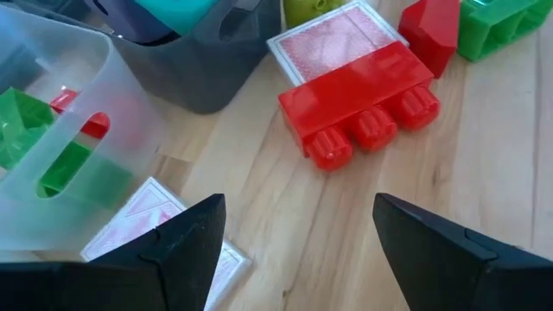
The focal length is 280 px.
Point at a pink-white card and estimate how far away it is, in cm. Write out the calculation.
Location: (333, 39)
Endpoints: (277, 59), (385, 21)
Span in the image = sqrt((385 - 277)^2 + (59 - 21)^2) = 114 px
Real span ≈ 9.1 cm
Distance from the camera = focal length * real span / span in the image = 280 * 9.1 / 114 = 22.4 cm
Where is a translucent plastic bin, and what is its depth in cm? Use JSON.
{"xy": [79, 130], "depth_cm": 15.7}
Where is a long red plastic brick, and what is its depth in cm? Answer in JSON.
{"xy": [363, 103], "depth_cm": 17.8}
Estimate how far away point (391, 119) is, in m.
0.18
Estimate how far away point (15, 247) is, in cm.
16.0
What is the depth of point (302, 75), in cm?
21.2
